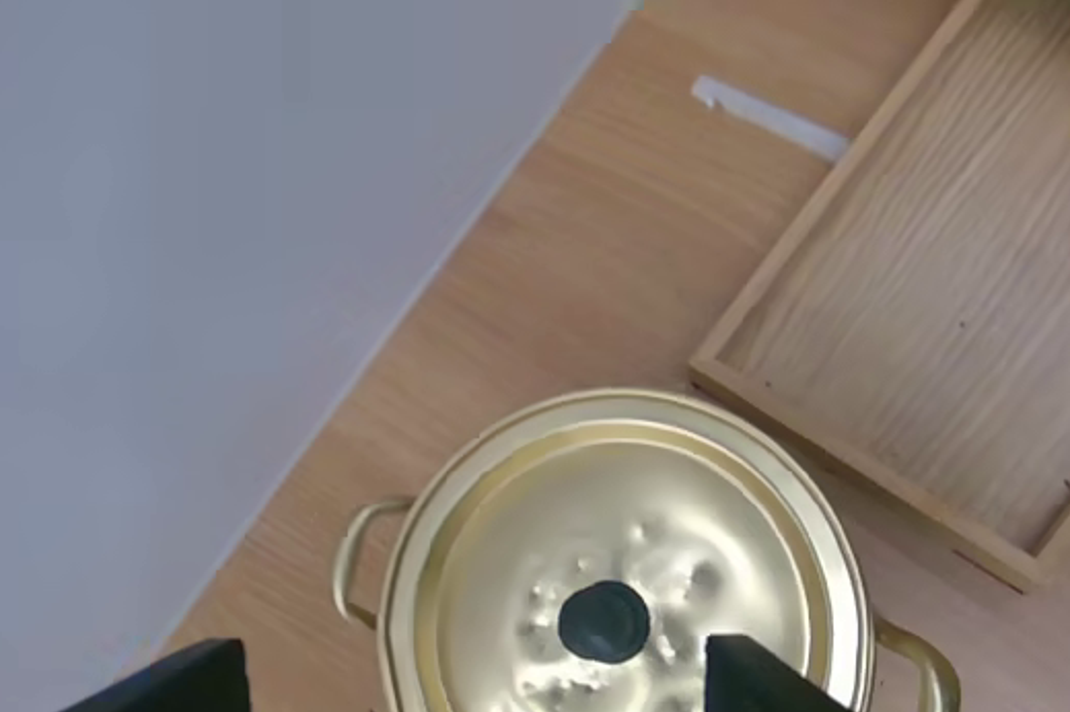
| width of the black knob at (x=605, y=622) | 3 centimetres. |
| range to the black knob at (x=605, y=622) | 25 centimetres. |
